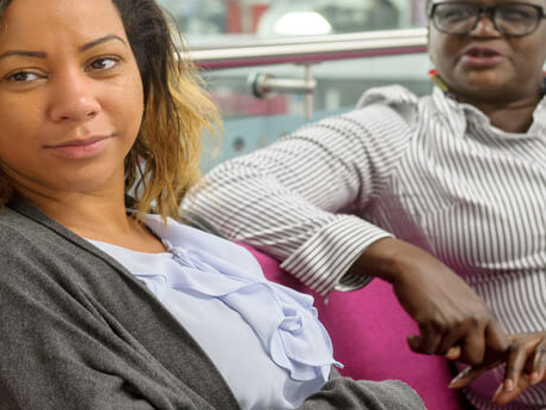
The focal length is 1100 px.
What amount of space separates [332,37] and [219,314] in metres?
1.37

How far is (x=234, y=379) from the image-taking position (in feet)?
4.46

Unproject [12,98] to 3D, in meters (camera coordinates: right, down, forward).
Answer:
(-0.32, -0.13, 1.33)

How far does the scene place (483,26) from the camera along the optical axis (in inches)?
88.5

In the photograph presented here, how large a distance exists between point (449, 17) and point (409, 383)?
2.60 ft

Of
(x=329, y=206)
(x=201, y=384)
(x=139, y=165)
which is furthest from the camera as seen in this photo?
(x=329, y=206)

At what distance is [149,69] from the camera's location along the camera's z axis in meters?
1.63

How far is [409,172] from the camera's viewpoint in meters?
2.03

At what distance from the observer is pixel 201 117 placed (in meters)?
1.71

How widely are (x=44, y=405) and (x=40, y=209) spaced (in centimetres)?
33

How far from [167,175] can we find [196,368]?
417 millimetres

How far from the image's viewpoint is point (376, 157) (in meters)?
2.02

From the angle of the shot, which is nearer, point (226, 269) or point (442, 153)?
point (226, 269)

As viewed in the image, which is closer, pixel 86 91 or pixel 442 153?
pixel 86 91

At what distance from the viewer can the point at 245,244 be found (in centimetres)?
183

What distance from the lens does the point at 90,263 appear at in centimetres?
128

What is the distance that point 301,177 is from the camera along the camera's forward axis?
6.36 feet

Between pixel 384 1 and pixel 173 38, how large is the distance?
20.9 feet

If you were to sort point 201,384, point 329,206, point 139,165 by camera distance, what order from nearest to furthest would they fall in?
1. point 201,384
2. point 139,165
3. point 329,206

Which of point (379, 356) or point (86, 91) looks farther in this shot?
point (379, 356)

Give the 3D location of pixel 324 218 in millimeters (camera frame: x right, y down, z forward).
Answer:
(83, 21, 1798)

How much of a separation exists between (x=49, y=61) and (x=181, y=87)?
37 cm

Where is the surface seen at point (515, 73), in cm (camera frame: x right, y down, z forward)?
(49, -27, 225)
